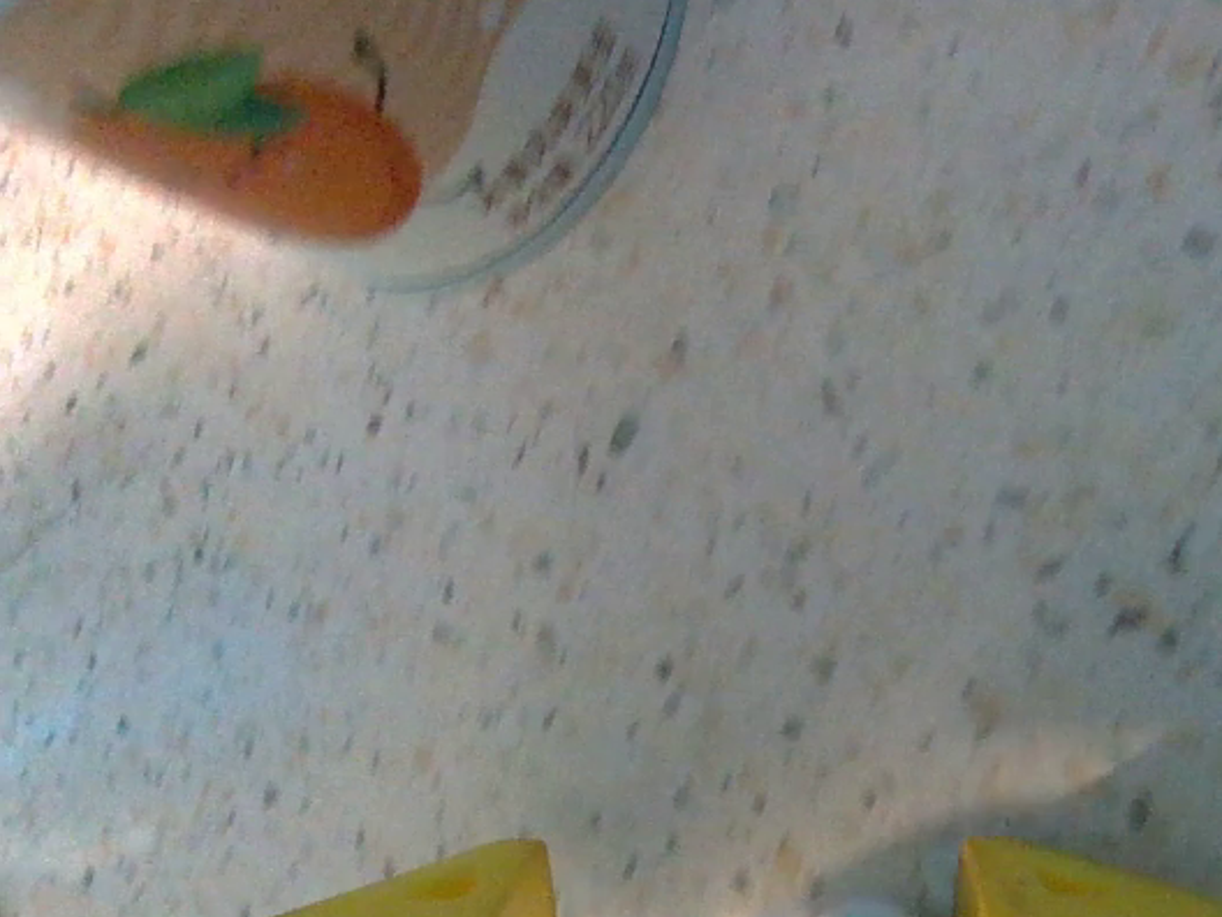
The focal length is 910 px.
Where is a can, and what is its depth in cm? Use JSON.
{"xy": [420, 133], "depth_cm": 9.5}
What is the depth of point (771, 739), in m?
0.104
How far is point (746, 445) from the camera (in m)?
0.107
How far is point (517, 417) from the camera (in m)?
0.120
